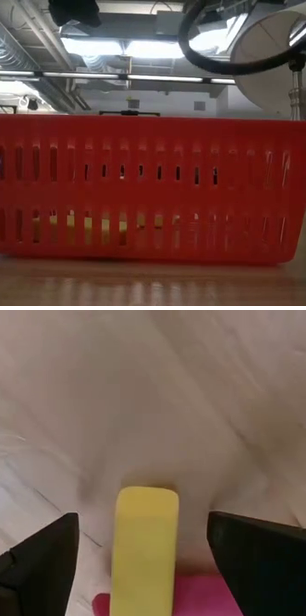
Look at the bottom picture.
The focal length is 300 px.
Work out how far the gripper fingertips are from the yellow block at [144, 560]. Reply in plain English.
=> From the end effector fingertips to the yellow block at [144, 560] it is 1.4 centimetres.
